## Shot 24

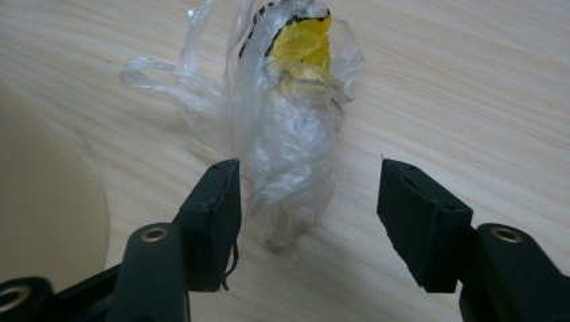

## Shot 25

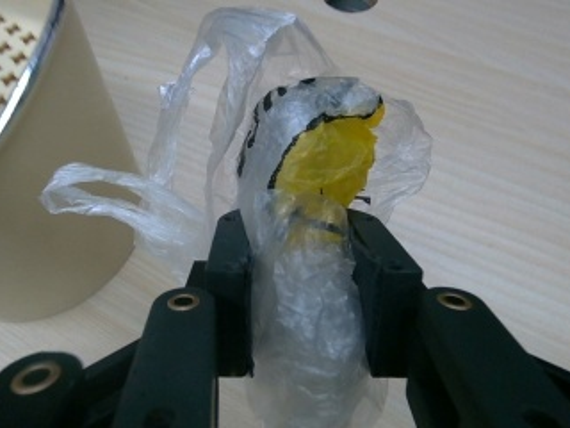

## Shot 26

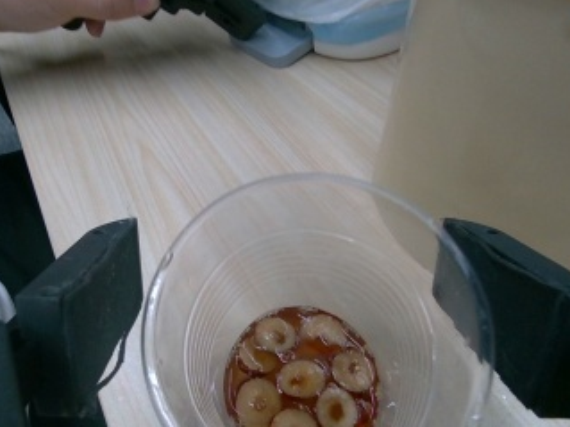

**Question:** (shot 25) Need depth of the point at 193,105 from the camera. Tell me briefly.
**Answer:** It's 286 millimeters away.

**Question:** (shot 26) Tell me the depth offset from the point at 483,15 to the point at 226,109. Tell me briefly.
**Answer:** Around 141 millimeters deeper.

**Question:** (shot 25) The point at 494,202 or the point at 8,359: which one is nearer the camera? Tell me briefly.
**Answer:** That's the point at 8,359.

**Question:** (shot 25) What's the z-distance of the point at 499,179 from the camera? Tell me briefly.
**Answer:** About 263 millimeters.

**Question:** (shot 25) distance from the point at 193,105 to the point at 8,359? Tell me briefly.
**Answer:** Close to 199 millimeters.

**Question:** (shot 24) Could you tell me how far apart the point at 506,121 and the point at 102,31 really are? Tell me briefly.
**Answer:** Roughly 256 millimeters.

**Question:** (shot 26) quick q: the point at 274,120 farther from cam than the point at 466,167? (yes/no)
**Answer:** yes

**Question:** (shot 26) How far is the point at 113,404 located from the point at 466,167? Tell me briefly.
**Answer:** Estimated: 169 millimeters.

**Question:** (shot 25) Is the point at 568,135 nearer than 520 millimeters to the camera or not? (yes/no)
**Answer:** yes

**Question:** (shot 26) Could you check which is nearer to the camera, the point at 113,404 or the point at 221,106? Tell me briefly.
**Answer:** That's the point at 113,404.

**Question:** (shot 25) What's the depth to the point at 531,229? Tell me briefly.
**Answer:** 247 millimeters from the camera.

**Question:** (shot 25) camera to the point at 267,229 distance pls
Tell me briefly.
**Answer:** It's roughly 88 millimeters from the lens.

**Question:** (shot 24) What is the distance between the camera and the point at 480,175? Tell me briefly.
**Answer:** I'd say 148 millimeters.

